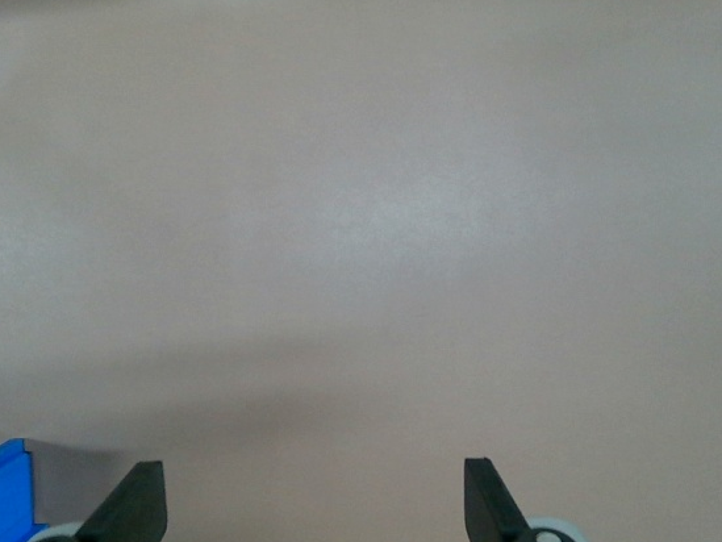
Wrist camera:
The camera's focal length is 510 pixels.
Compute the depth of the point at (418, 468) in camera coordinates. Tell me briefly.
From the viewpoint of this photo, the point at (418, 468) is 26.4 inches away.
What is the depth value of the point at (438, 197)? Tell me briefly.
The distance from the camera to the point at (438, 197) is 26.2 inches.
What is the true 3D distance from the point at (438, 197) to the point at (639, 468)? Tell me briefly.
Straight-line distance, the point at (438, 197) to the point at (639, 468): 17.9 inches.
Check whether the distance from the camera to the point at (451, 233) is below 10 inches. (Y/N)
N
